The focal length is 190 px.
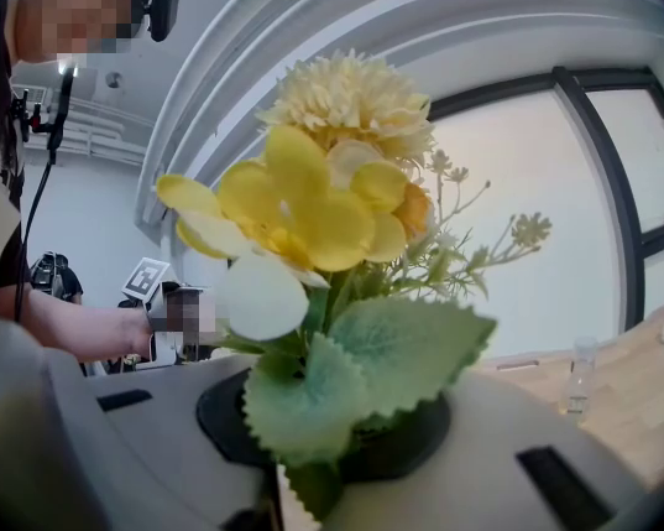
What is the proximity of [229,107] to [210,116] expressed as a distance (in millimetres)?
130

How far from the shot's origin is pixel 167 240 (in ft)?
5.228

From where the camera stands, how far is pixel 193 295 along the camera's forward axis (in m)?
0.209

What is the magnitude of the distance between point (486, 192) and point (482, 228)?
0.528 feet

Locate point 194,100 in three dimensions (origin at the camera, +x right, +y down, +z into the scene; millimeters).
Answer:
(-1404, -1678, 1218)

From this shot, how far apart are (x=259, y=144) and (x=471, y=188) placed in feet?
3.805

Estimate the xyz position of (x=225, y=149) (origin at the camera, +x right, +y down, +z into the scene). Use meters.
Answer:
(-0.735, -0.801, 1.039)

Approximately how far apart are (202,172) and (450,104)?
1.735m

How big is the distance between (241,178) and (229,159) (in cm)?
146.8

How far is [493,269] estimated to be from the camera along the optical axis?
2.123 feet

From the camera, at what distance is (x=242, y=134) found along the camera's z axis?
3.137 ft

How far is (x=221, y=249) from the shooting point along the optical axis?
6.4 centimetres

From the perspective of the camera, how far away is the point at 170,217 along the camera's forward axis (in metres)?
1.626

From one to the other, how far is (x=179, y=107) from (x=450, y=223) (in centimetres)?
145.7

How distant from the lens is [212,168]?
1.198m

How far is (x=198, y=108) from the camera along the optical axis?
1.206m

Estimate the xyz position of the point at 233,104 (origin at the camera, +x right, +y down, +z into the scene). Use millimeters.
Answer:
(-506, -826, 692)

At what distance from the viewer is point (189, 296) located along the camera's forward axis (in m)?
0.206
